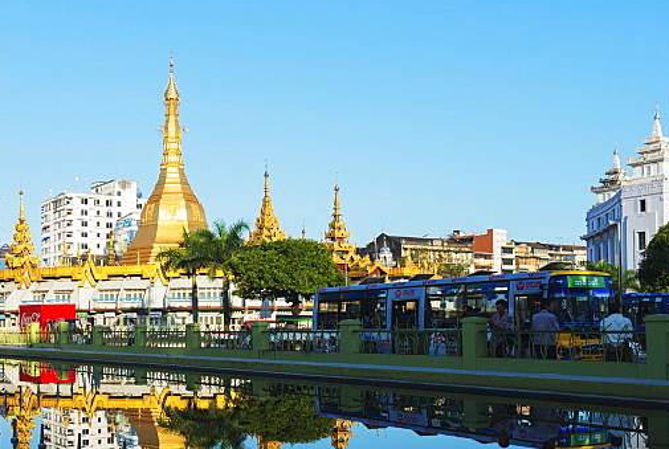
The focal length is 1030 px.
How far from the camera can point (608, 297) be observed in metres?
37.6

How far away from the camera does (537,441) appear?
64.9 ft

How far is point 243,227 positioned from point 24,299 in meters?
17.1

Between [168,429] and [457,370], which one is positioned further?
[457,370]

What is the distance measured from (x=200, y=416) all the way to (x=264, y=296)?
153 ft

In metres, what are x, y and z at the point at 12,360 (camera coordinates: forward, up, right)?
(53.90, -7.35, -17.25)

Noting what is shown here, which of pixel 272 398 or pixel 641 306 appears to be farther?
pixel 641 306

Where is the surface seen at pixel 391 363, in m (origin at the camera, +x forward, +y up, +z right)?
(35.63, -4.76, 1.91)

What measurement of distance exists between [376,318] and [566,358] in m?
13.3

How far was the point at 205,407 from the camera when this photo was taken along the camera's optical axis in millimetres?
27071

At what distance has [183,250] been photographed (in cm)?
7527

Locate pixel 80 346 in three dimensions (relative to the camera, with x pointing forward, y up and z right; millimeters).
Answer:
(54303, -6565, -13645)

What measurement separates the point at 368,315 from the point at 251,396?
1551 cm

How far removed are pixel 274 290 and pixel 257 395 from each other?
38.4m

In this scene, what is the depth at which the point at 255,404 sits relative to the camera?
27768mm

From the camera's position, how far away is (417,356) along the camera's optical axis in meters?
34.4

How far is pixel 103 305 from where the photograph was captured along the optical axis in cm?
7512

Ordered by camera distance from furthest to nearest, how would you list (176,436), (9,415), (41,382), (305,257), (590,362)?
(305,257) → (41,382) → (590,362) → (9,415) → (176,436)

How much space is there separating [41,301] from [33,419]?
5486cm

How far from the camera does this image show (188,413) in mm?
25118

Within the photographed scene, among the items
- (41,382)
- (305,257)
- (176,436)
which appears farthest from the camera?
(305,257)

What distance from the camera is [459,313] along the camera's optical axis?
1581 inches

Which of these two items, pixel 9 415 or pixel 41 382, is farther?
pixel 41 382
